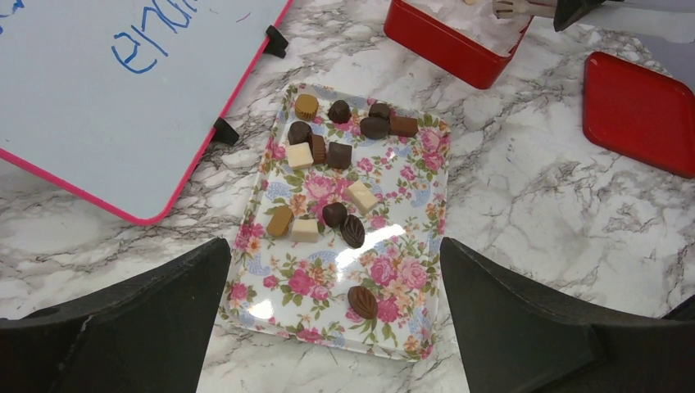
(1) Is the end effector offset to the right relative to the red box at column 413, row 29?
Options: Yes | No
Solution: No
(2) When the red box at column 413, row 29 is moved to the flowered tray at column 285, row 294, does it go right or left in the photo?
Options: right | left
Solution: left
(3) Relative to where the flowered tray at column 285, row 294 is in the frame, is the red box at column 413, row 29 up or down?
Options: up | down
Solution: up
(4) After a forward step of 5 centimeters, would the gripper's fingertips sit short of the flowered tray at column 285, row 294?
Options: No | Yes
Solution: Yes
